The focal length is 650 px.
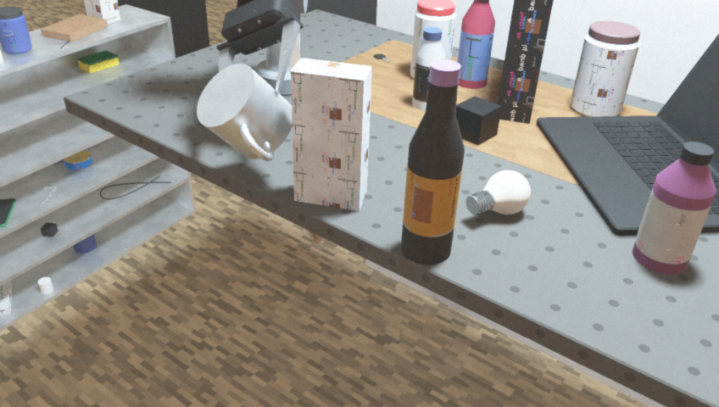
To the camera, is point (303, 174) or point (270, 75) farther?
point (270, 75)

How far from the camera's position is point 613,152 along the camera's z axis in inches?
38.32

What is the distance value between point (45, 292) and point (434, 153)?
5.823 ft

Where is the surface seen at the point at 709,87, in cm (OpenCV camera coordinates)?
(53.3, -17.6, 99.8)

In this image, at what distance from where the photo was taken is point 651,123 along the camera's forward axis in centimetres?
105.7

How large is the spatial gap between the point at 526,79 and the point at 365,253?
429mm

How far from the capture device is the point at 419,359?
1897 mm

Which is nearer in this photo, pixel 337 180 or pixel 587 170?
pixel 337 180

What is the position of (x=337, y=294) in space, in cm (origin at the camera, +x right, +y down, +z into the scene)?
(-7.3, 29.5, 212.0)

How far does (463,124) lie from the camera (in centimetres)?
100.6

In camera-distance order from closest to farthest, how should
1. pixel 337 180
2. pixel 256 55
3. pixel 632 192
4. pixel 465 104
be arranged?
pixel 337 180 → pixel 632 192 → pixel 465 104 → pixel 256 55

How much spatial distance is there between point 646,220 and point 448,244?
227mm

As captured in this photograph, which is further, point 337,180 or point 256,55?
point 256,55

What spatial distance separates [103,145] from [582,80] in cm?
173.3

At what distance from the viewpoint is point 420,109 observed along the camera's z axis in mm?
1103

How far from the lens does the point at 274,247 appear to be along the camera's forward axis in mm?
2320

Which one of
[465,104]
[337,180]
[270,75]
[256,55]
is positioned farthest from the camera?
[256,55]

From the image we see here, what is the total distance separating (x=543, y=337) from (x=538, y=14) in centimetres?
51.7

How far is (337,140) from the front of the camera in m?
0.795

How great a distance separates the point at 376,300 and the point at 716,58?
4.325 ft

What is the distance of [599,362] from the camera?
2.153 feet

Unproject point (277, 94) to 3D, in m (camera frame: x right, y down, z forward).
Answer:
(-0.104, -0.138, 0.830)

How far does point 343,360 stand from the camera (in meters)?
1.883
